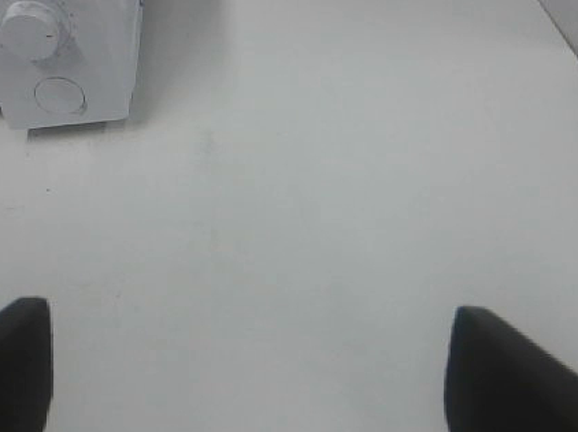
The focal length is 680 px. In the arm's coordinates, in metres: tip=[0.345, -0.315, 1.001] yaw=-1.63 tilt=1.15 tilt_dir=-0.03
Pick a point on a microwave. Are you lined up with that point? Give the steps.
Microwave: pixel (92, 6)
Spot straight below the gripper: below the picture
Error right in the picture: about -0.108 m
Error up in the picture: about 0.332 m
Picture right, in the arm's axes = (cos(yaw), sin(yaw)) = (cos(-1.63), sin(-1.63)) = (-0.059, -0.998)
Picture up, in the arm's axes = (-sin(yaw), cos(yaw)) = (0.998, -0.059)
Move = error right * picture right + error up * picture up = -0.108 * (-0.059, -0.998) + 0.332 * (0.998, -0.059) = (0.338, 0.088) m
Goal = tip + move = (0.345, -0.315) + (0.338, 0.088) = (0.683, -0.227) m
Length of the move = sqrt(0.338^2 + 0.088^2) = 0.349 m
Lined up (within 0.02 m)? 0.349 >= 0.02, so no
